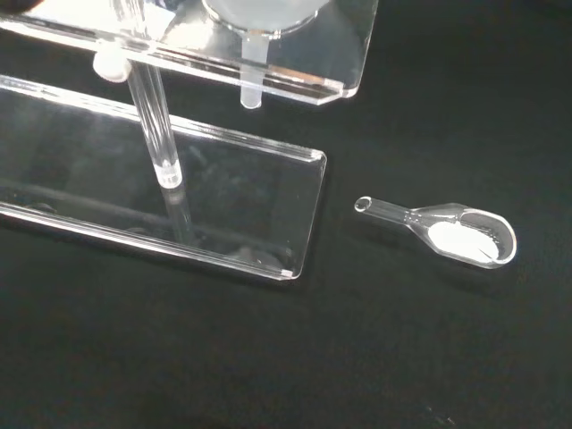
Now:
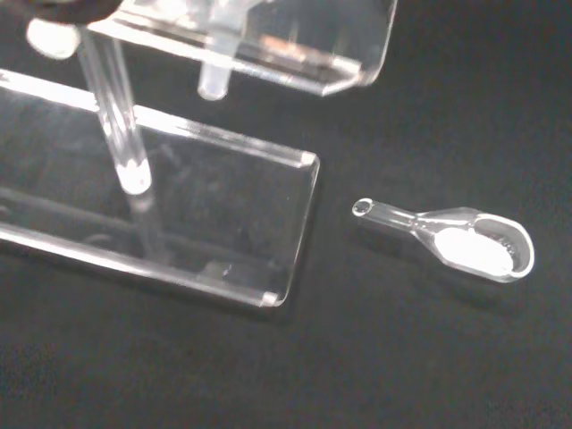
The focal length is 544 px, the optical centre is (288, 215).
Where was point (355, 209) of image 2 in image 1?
[356, 206]
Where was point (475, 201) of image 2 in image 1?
[463, 197]
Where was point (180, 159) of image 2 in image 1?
[207, 158]
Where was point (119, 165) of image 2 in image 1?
[156, 165]
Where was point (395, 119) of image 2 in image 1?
[395, 123]
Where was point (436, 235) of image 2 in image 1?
[429, 228]
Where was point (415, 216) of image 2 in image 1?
[409, 211]
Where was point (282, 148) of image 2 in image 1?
[294, 147]
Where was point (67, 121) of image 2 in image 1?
[110, 128]
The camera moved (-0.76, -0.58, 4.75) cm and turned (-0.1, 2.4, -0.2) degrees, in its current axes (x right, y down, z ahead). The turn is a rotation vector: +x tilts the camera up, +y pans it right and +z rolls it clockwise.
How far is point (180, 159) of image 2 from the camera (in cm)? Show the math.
Same point in image 1: (207, 158)
Lens distortion: small
Corrected for the turn = (207, 158) rotated by (0.1, -2.4, 0.2) degrees = (184, 156)
Disparity in x = 184 − 180 = 4 px, too small to triangulate
Depth by eye ≈ 32.3 cm
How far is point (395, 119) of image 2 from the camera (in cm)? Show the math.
Same point in image 1: (395, 123)
Lens distortion: small
Corrected for the turn = (395, 123) rotated by (0.1, -2.4, 0.2) degrees = (372, 123)
Disparity in x = 372 − 395 = -23 px
Pixels from centre = 372 − 288 = 84 px
Depth = (focal length × move right − pixels from centre × move ahead) ÷ disparity = (544 × (-0.76) − 84 × 4.75) ÷ (-23) = (-413.44 − 399) ÷ (-23) = -812.44 ÷ (-23) = 35.3 cm
